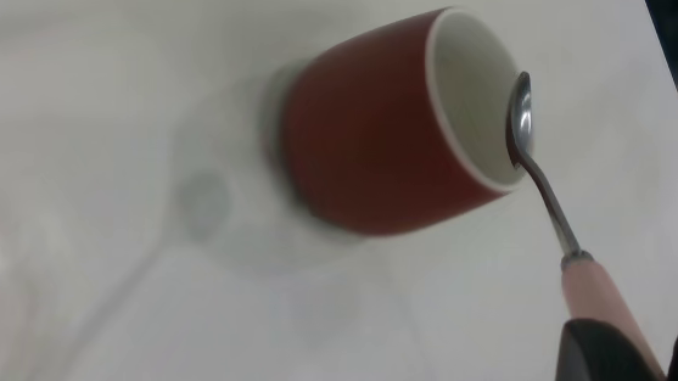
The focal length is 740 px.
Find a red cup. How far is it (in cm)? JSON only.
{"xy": [393, 118], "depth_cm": 28.7}
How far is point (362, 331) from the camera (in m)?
0.35
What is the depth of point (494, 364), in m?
0.42
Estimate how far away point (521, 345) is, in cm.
44.8
